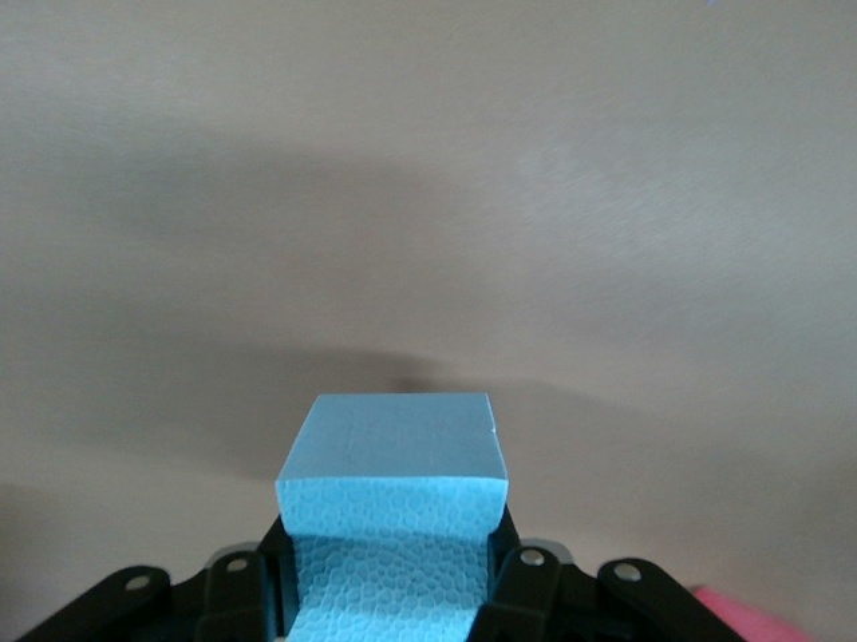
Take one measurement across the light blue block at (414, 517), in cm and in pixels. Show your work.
Physical span ≈ 5.4 cm
Edge pixels: (281, 517), (501, 517)
Span in pixels = 501 − 281 = 220 px
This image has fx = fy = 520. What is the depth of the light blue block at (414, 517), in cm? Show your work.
Depth = focal length × physical span ÷ span in pixels = 520 × 5.4 ÷ 220 = 12.8 cm
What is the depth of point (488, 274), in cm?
21.2
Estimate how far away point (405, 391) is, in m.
0.224
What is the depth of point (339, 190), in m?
0.203
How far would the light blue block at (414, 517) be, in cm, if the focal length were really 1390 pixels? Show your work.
Depth = focal length × physical span ÷ span in pixels = 1390 × 5.4 ÷ 220 = 34.1 cm
